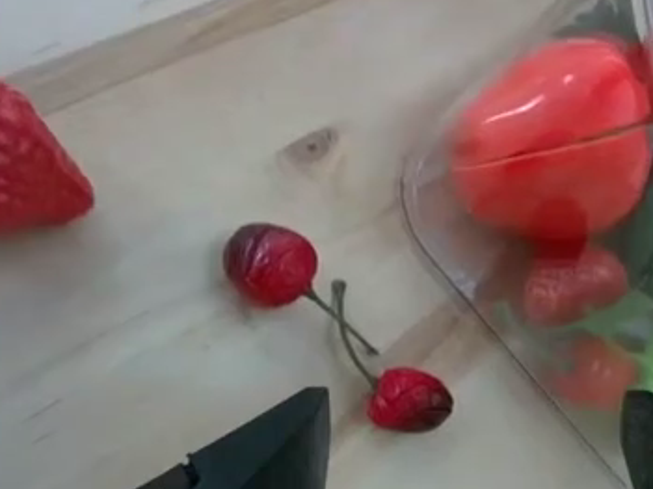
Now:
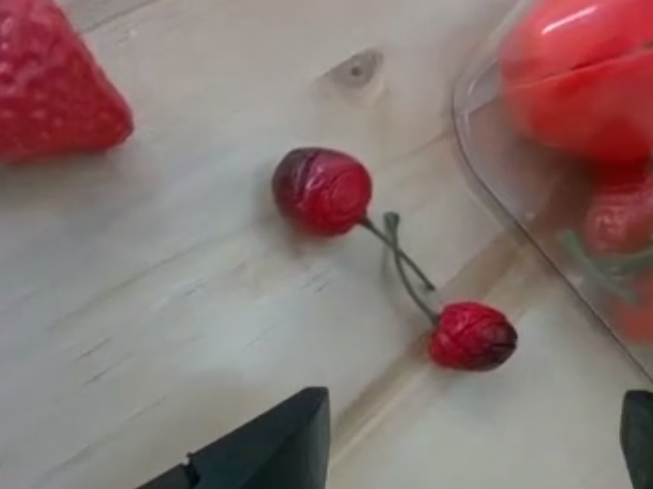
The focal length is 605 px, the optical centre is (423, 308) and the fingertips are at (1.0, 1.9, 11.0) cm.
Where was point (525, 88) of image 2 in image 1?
[469, 170]
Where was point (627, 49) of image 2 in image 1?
[564, 141]
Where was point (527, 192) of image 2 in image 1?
[470, 263]
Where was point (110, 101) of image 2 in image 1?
[72, 181]
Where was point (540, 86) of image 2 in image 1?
[483, 169]
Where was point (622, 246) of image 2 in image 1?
[554, 317]
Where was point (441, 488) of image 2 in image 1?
out of view
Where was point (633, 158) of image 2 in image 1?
[569, 237]
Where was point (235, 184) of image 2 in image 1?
[189, 253]
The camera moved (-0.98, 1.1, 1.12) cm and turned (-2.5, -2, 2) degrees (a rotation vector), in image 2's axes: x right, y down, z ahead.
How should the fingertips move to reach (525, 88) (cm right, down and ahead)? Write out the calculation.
Match in image 1: (469, 170)
Lens distortion: small
With the camera's turn undone = (469, 170) rotated by (2.5, 2, -2) degrees = (486, 140)
Shift in y = 140 − 88 = 52 px
Pixels from centre = 140 − 308 = -168 px
Depth = (focal length × move down − pixels from centre × move ahead) / shift = (605 × 1.1 − (-168) × 1.12) / 52 = (665.5 − (-188.16)) / 52 = 853.66 / 52 = 16.4 cm
Right of the camera = (x − centre x) × depth / focal length = (525 − 423) × 16.4 / 605 = 2.8 cm
Down from the camera = (y − centre y) × depth / focal length = (88 − 308) × 16.4 / 605 = -6.0 cm
Offset = (right, down, depth) − fingertips = (2.8, -6.0, 16.4) − (1.0, 1.9, 11.0) = (1.8, -7.9, 5.4) cm
Between the fingers? no
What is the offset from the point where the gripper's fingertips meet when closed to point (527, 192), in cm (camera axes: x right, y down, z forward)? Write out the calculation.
Match in image 1: (470, 263)
Lens distortion: small
With the camera's turn undone = (470, 263) rotated by (2.5, 2, -2) degrees = (489, 234)
Shift in y = 234 − 192 = 42 px
Pixels from centre = 234 − 308 = -74 px
Depth = (focal length × move down − pixels from centre × move ahead) / shift = (605 × 1.1 − (-74) × 1.12) / 42 = (665.5 − (-82.88)) / 42 = 748.38 / 42 = 17.8 cm
Right of the camera = (x − centre x) × depth / focal length = (527 − 423) × 17.8 / 605 = 3.1 cm
Down from the camera = (y − centre y) × depth / focal length = (192 − 308) × 17.8 / 605 = -3.4 cm
Offset = (right, down, depth) − fingertips = (3.1, -3.4, 17.8) − (1.0, 1.9, 11.0) = (2.1, -5.3, 6.8) cm
Between the fingers? no
